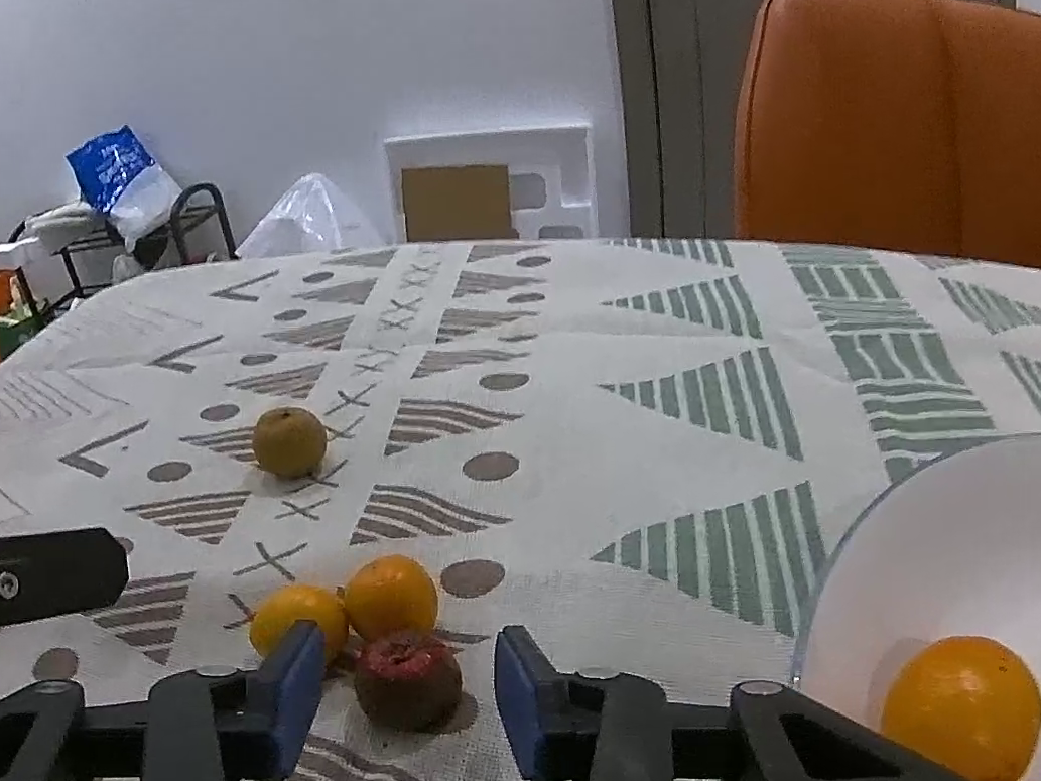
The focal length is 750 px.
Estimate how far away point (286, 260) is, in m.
0.466
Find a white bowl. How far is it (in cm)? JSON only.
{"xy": [1021, 537], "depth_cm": 15.2}
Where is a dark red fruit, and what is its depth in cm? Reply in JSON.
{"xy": [411, 682], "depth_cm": 17.1}
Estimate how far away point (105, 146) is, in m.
1.627
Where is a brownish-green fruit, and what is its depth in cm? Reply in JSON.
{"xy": [287, 441], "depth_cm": 26.1}
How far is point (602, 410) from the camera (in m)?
0.262
